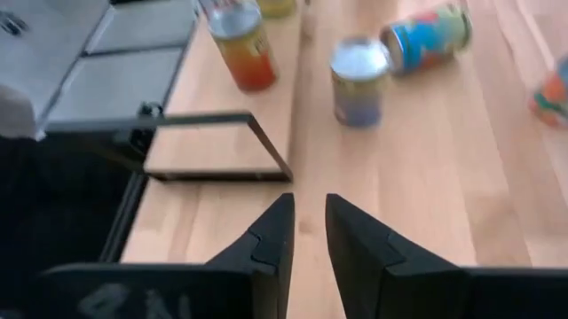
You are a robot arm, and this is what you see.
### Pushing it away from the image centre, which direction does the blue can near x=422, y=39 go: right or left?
right

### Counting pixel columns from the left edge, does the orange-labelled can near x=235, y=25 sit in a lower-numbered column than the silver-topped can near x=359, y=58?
yes

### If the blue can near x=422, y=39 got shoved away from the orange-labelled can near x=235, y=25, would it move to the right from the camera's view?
yes

